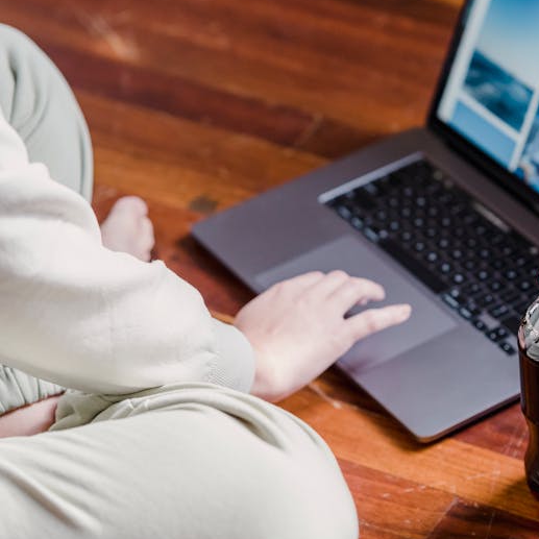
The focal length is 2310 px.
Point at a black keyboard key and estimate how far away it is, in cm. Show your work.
Location: (414, 265)
Edges: (382, 241), (444, 291)
Size in pixels = √((444 − 382)² + (291 − 241)²) = 80 px
Physical size ≈ 6.2 cm
Depth = focal length × physical size / size in pixels = 2310 × 6.2 / 80 = 179.0 cm
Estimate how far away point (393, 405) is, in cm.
167.9
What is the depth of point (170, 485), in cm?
143.8
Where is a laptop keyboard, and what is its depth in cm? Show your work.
Location: (449, 246)
Edges: (365, 184), (524, 308)
Size in pixels = √((524 − 365)² + (308 − 184)²) = 202 px
Physical size ≈ 15.6 cm
Depth = focal length × physical size / size in pixels = 2310 × 15.6 / 202 = 178.4 cm
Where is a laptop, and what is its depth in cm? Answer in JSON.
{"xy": [520, 169], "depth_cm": 180.6}
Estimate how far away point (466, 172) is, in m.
1.859
